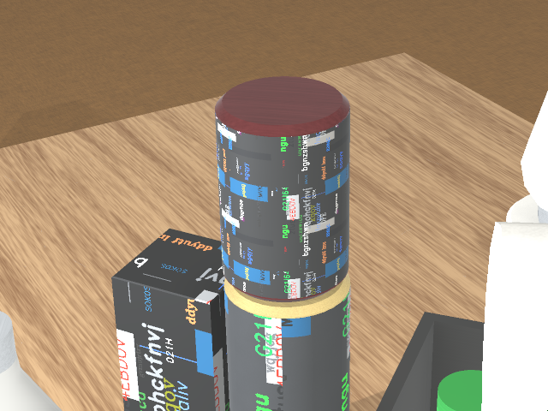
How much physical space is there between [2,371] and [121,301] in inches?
9.98

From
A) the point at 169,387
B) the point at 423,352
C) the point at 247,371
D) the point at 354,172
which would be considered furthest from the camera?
the point at 354,172

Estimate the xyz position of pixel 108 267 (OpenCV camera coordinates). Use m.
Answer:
(-0.154, 0.058, 1.175)

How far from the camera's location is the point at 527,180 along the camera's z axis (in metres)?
1.102

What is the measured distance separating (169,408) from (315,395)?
11.6 cm

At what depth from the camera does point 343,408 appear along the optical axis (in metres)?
0.761

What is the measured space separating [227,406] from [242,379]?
65 mm

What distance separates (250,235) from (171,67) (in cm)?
309.8

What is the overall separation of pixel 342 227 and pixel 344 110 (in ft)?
0.225

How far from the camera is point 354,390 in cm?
100.2

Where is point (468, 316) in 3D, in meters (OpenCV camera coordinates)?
(0.168, 0.096, 1.091)

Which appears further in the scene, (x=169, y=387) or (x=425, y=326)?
(x=425, y=326)

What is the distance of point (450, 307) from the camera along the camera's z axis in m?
1.103

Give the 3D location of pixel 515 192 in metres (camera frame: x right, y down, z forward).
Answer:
(0.246, -0.014, 1.289)

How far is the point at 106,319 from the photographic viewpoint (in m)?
1.098

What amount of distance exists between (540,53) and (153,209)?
8.891 feet

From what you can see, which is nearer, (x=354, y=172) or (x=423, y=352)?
(x=423, y=352)

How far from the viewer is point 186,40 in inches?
154.97

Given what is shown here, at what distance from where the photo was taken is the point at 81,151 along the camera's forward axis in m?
1.393

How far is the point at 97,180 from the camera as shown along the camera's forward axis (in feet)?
4.370

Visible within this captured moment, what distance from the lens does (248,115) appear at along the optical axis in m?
0.672

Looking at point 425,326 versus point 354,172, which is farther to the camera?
point 354,172

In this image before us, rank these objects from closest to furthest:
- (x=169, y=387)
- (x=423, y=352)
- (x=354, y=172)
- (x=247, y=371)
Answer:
1. (x=247, y=371)
2. (x=169, y=387)
3. (x=423, y=352)
4. (x=354, y=172)
